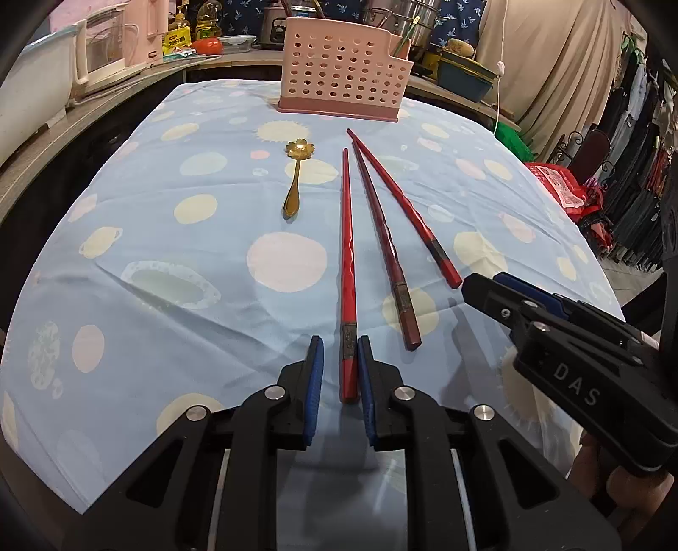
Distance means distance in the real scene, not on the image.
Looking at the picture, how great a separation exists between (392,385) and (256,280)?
96mm

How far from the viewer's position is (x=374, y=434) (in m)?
0.063

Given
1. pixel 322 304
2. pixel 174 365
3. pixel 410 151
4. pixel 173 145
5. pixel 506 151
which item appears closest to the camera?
pixel 174 365

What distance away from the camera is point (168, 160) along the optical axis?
0.207 m

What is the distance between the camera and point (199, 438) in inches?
1.97

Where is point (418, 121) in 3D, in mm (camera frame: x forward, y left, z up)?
(376, -135, 262)

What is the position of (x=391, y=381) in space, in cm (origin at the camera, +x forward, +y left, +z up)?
(8.4, -1.8, -3.7)

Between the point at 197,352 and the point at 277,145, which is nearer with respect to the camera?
the point at 197,352

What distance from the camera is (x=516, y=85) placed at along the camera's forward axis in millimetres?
801

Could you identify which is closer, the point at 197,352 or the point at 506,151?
the point at 197,352

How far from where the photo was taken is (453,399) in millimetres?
119

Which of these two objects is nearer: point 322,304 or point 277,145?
point 322,304

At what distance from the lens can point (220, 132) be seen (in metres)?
0.251

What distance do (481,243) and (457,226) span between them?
26 mm

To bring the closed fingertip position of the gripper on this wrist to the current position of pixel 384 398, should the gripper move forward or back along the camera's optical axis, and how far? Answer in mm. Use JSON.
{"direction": "back", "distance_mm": 56}

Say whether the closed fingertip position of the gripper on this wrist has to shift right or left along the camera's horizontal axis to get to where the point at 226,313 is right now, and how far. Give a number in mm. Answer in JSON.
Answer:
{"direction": "left", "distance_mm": 59}

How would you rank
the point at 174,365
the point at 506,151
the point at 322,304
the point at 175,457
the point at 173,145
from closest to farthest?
the point at 175,457 → the point at 174,365 → the point at 322,304 → the point at 173,145 → the point at 506,151

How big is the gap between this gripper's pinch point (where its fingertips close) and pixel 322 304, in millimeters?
23

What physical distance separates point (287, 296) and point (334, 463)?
0.090m

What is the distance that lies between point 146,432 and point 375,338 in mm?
130

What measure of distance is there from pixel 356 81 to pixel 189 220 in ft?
0.958

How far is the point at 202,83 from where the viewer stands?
394 mm

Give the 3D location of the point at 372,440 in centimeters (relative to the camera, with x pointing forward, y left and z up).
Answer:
(6.3, -0.9, -4.7)

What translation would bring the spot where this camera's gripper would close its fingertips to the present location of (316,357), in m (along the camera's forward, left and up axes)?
(-0.030, 0.009, 0.002)

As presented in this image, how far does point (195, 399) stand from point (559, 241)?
1.301 feet

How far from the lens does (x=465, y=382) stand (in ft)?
0.410

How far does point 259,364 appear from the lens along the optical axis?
0.379ft
